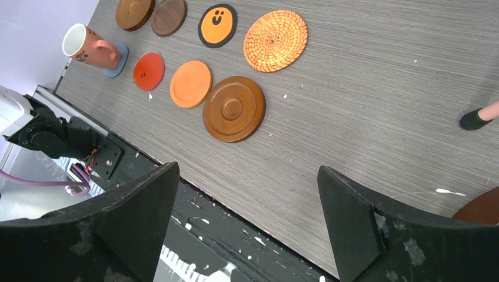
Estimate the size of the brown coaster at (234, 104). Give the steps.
Physical size ≈ 10.8 cm
Opposite edges: (234, 76), (234, 141)
Size in the image = 141 - 76 = 65 px
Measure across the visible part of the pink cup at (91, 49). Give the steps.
Physical size ≈ 6.1 cm
Opposite edges: (85, 62), (98, 35)
Size in the image = √((98 - 85)² + (62 - 35)²) = 30 px
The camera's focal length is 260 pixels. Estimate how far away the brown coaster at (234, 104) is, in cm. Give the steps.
Depth = focal length · physical size / size in the image = 260 · 10.8 / 65 = 43.2 cm
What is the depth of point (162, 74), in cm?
49.8
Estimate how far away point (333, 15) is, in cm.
37.7
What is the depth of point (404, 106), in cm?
31.6
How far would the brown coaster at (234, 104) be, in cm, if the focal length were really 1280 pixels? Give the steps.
Depth = focal length · physical size / size in the image = 1280 · 10.8 / 65 = 212.7 cm
